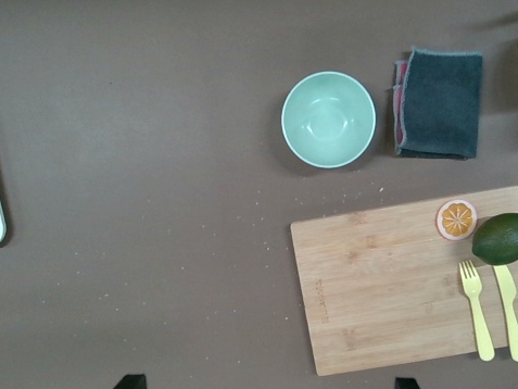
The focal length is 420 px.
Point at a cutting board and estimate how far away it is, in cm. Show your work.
Location: (382, 292)
Edge pixels: (404, 204), (431, 357)
Span in the image = √((431 - 404)² + (357 - 204)²) = 155 px
Actual span ≈ 23.5 cm
Distance = focal length × actual span / span in the image = 420 × 23.5 / 155 = 63.7 cm
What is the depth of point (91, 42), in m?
0.574
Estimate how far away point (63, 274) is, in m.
0.632
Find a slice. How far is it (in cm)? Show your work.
Location: (457, 216)
Edge pixels: (456, 199), (456, 239)
Span in the image = 239 - 199 = 40 px
Actual span ≈ 5.7 cm
Distance = focal length × actual span / span in the image = 420 × 5.7 / 40 = 59.9 cm
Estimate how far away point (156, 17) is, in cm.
56.8
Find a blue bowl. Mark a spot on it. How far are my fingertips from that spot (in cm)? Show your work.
Where the fingertips would meet: pixel (274, 387), depth ≈ 16.4 cm
Blue bowl: pixel (327, 118), depth ≈ 57.2 cm
Ahead = object depth - fingertip depth = 57.2 - 16.4 = 40.8 cm
Right of the fingertips ≈ 4.5 cm
Down from the fingertips ≈ -21.7 cm
Straight-line distance = √(ahead² + right² + down²) = √(40.8² + 4.5² + (-21.7)²) = 46.4 cm
